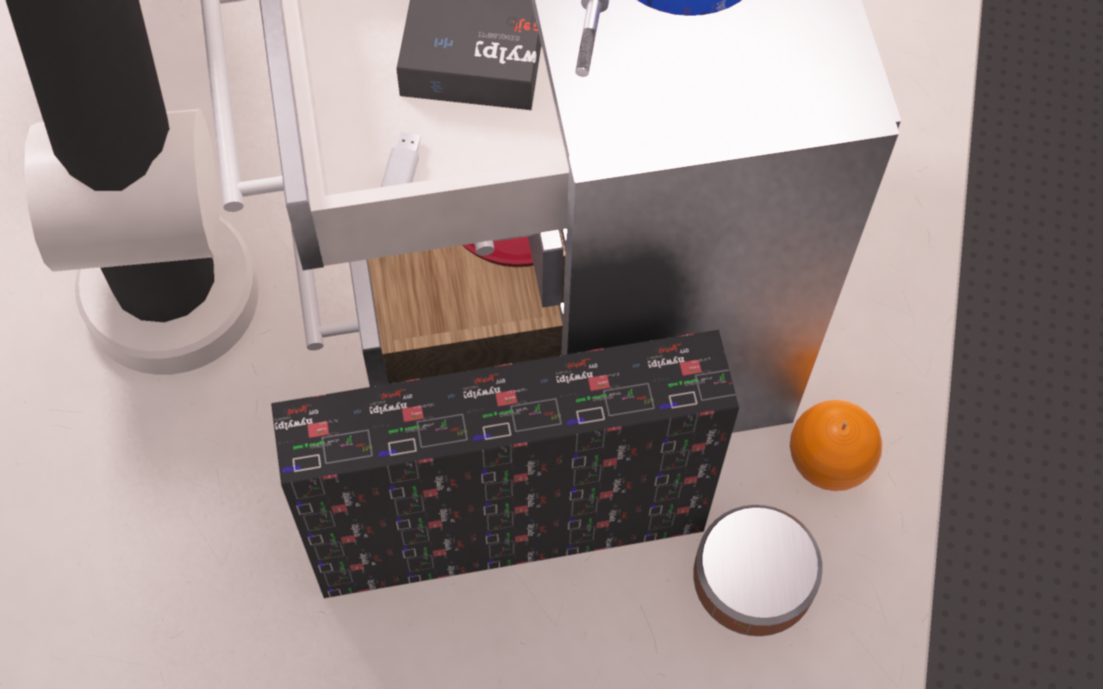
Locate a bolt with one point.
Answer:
(588,34)

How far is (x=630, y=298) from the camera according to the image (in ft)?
3.12

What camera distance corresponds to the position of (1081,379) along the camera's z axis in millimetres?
2091

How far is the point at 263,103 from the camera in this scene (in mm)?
1294

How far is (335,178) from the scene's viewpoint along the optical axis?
3.039 ft

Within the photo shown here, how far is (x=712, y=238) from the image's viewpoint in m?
0.90

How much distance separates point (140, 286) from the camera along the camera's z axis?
112.0cm

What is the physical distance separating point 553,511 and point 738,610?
0.477 ft

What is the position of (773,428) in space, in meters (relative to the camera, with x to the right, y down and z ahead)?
(0.160, 0.061, 1.176)

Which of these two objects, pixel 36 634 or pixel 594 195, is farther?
pixel 36 634

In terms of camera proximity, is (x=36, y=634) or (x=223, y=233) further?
(x=223, y=233)

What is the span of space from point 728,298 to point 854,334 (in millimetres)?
263

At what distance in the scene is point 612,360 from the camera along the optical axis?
0.96 metres

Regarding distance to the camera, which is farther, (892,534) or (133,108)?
(892,534)

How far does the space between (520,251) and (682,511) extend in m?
0.21

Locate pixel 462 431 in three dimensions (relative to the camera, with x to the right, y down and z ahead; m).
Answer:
(-0.051, 0.050, 0.938)

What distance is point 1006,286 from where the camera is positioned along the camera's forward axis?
7.053 ft

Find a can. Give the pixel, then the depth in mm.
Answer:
[757, 570], 1092 mm

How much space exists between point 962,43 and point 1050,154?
97.9 cm
